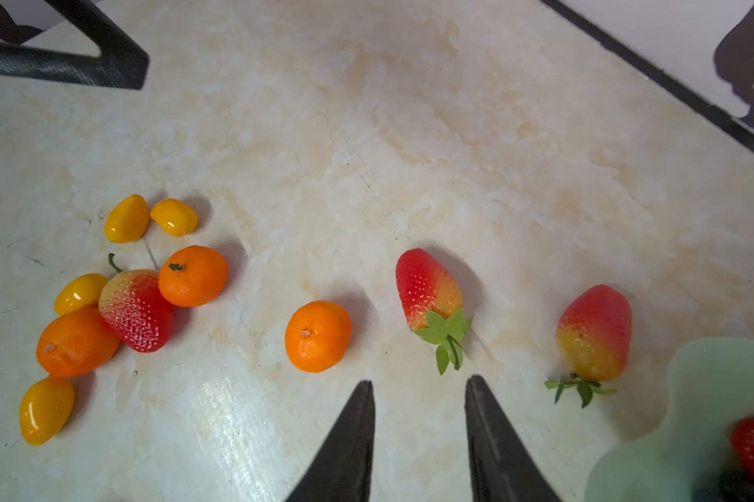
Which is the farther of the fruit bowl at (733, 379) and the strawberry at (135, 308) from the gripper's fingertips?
The strawberry

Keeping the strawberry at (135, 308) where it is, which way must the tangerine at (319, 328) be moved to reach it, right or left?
Left

